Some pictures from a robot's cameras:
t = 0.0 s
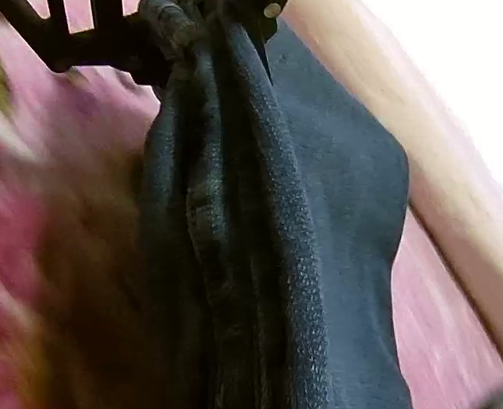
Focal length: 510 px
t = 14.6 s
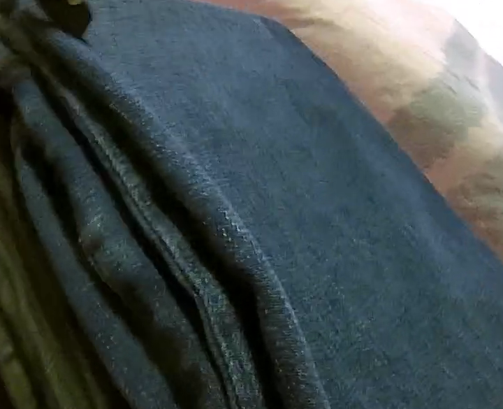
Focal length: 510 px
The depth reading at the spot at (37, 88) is 0.198 meters.
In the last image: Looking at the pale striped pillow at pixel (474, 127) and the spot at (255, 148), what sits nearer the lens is the spot at (255, 148).
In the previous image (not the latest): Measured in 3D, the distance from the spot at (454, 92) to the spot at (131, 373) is 1.723 meters.
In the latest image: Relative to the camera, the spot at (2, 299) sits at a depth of 0.204 meters.
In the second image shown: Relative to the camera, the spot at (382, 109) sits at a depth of 0.536 meters.
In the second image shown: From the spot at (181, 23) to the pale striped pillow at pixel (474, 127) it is 0.364 meters.
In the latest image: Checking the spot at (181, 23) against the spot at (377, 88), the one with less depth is the spot at (181, 23).
